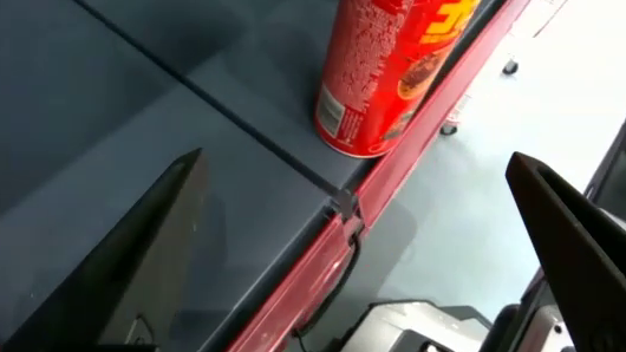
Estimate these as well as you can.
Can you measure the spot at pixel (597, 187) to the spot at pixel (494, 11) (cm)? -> 24.3
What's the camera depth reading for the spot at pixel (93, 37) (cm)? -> 28.8
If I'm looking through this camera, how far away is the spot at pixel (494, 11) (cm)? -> 37.0
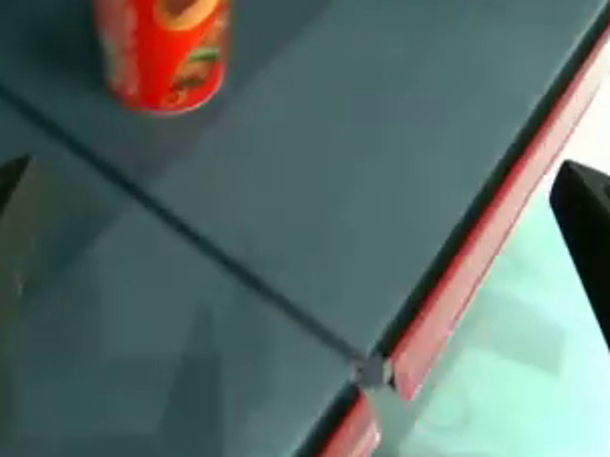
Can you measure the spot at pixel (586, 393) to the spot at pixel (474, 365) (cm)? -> 22.5
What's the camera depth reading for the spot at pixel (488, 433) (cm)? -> 123.2
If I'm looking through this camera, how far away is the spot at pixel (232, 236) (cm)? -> 32.6
